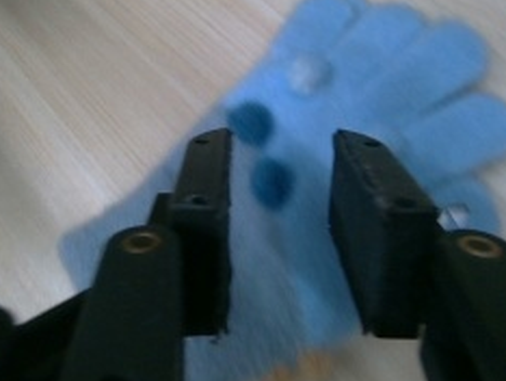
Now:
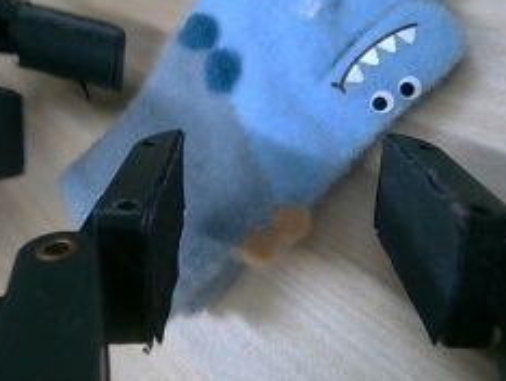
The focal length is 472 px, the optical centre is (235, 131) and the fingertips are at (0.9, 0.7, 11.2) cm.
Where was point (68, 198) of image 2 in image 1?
[68, 260]
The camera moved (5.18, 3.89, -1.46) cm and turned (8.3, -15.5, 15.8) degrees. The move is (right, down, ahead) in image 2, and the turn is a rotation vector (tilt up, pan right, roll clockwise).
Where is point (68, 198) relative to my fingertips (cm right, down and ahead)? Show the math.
Match in image 1: (68, 260)
Lens distortion: small
Without the rotation = (68, 260) rotated by (-8.3, 15.5, -15.8) degrees = (246, 353)
Parallax in x = 246 − 68 = 178 px
Pixels from centre = 246 − 235 = 11 px
Depth = (focal length × move right − pixels from centre × move ahead) ÷ parallax = (472 × 5.18 − 11 × (-1.46)) ÷ 178 = (2444.96 − (-16.06)) ÷ 178 = 2461.02 ÷ 178 = 13.8 cm
Right of the camera = (x − centre x) × depth ÷ focal length = (68 − 235) × 13.8 ÷ 472 = -4.9 cm
Down from the camera = (y − centre y) × depth ÷ focal length = (198 − 131) × 13.8 ÷ 472 = 2.0 cm
Offset = (right, down, depth) − fingertips = (-4.9, 2.0, 13.8) − (0.9, 0.7, 11.2) = (-5.8, 1.3, 2.6) cm
If I closed now, would that point be between the fingertips? no
